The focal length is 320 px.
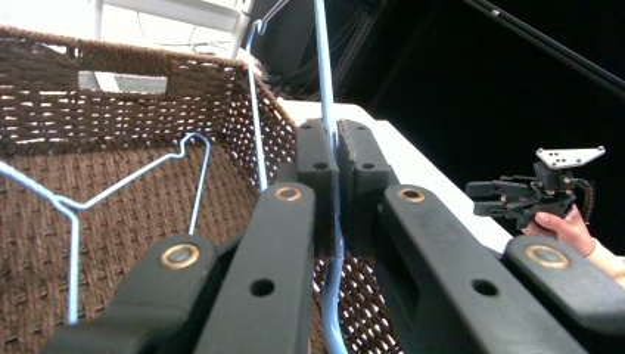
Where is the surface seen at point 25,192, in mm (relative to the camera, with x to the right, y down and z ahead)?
(-243, 14, 270)

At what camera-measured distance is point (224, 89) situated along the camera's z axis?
39.6 centimetres

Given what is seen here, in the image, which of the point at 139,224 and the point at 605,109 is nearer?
the point at 139,224

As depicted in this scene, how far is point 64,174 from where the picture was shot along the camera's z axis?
29.8cm

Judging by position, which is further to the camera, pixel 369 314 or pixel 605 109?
pixel 605 109

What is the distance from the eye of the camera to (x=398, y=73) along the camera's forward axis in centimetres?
145.5

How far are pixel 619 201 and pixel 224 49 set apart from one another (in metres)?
2.131

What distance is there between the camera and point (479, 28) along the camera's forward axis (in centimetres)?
121.7

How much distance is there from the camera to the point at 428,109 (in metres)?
1.381

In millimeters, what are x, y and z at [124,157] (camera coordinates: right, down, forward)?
(-203, -21, 346)

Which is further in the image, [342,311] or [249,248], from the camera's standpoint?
[342,311]

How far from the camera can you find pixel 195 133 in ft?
1.345

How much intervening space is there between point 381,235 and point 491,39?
1.398 m

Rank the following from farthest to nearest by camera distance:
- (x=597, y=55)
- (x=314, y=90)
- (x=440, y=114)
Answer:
(x=314, y=90) > (x=440, y=114) > (x=597, y=55)

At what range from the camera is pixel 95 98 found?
30.8 centimetres

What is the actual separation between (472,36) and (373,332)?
1.311 meters

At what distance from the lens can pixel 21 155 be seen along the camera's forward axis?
0.956 feet

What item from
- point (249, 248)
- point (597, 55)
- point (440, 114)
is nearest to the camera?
point (249, 248)

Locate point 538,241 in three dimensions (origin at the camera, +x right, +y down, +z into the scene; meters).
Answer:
(0.046, 0.013, 0.064)

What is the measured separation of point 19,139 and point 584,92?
1.400 m

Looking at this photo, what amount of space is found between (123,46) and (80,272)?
201 mm

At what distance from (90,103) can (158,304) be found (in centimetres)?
33.4

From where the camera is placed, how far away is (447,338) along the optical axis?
5.2 cm
